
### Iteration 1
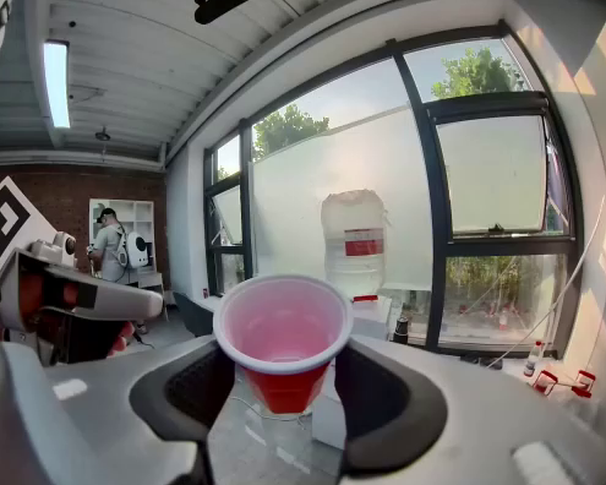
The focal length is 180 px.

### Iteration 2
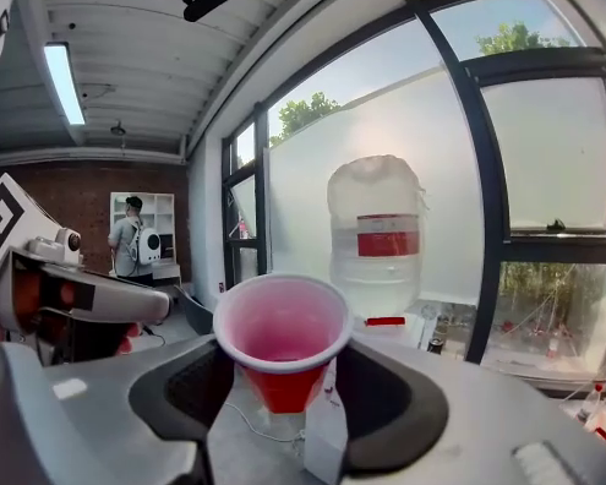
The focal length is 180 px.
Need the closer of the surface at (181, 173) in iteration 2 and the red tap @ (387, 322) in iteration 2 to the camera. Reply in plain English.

Between the surface at (181, 173) in iteration 2 and the red tap @ (387, 322) in iteration 2, the lens is nearest to the red tap @ (387, 322) in iteration 2.

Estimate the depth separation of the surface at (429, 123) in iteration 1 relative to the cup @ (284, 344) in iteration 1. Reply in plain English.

Subtracting the depth of the cup @ (284, 344) in iteration 1 from that of the surface at (429, 123) in iteration 1 gives 80.1 centimeters.

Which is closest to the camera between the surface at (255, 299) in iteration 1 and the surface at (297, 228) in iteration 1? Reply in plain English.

Between the surface at (297, 228) in iteration 1 and the surface at (255, 299) in iteration 1, the nearer to the camera turns out to be the surface at (255, 299) in iteration 1.

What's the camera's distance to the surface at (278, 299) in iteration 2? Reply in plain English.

The distance from the camera to the surface at (278, 299) in iteration 2 comes out to 11.9 centimeters.

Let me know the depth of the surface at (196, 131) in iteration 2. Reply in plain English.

The estimated depth of the surface at (196, 131) in iteration 2 from the camera is 226.3 centimeters.

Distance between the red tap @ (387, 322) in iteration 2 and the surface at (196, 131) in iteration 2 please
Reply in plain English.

The distance of the red tap @ (387, 322) in iteration 2 from the surface at (196, 131) in iteration 2 is about 318.9 centimeters.

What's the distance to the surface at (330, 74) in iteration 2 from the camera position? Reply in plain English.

The camera is separated from the surface at (330, 74) in iteration 2 by 117.5 centimeters.

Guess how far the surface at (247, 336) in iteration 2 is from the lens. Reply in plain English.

The camera depth at the surface at (247, 336) in iteration 2 is 10.8 centimeters.

